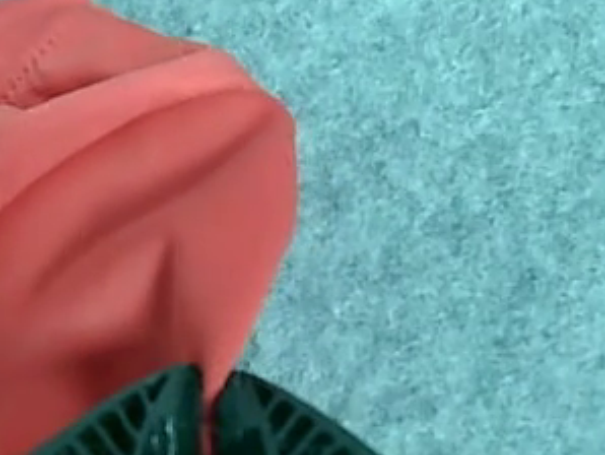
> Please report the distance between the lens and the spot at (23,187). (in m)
0.149
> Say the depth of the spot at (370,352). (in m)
0.204
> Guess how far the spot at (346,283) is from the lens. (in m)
0.208
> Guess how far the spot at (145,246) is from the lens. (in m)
0.153
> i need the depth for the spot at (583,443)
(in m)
0.194
